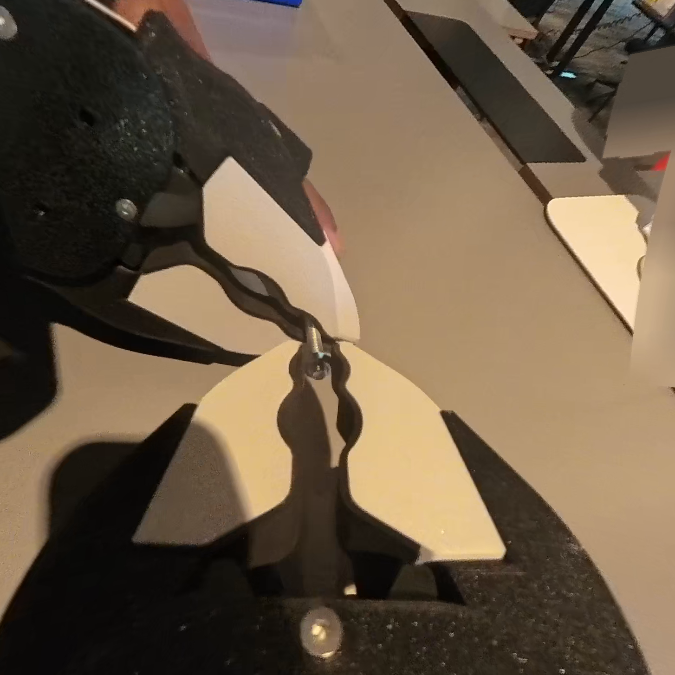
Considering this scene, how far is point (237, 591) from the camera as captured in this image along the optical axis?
0.052m

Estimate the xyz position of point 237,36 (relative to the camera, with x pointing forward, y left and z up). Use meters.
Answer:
(0.327, 0.084, 0.244)

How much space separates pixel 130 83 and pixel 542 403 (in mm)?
234

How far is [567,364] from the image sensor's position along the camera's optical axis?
0.802ft

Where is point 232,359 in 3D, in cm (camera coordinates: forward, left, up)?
(17.6, 5.1, -1.2)

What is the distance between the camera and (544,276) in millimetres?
287

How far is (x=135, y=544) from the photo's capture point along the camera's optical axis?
0.189 ft

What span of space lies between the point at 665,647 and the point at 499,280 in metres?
0.209

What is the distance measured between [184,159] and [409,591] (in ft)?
0.395

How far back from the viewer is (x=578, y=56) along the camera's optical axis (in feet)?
14.524

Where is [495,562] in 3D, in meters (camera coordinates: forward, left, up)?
(0.059, -0.025, -0.037)

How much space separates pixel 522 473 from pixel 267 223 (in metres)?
0.173

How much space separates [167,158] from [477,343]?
0.188 meters

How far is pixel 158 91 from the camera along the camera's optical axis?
9.9 centimetres

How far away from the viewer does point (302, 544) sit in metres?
0.142

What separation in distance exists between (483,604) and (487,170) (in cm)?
35.4

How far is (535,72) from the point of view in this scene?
1.636 ft

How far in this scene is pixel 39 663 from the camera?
0.140 feet
